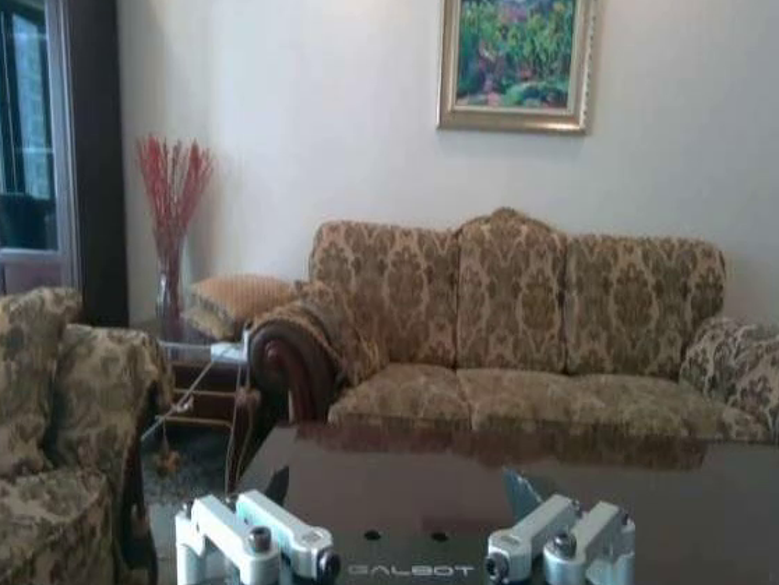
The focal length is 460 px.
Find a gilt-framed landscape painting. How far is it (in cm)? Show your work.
Pixel: (517, 45)
Edges: (442, 56), (590, 61)
Size in pixels = sqrt((590 - 442)^2 + (61 - 56)^2) = 148 px
Real size: about 78.4 cm
Distance = focal length * real size / size in pixels = 460 * 78.4 / 148 = 243.7 cm
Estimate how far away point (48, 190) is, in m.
2.286
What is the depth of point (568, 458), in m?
1.181
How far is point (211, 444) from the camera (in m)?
1.967
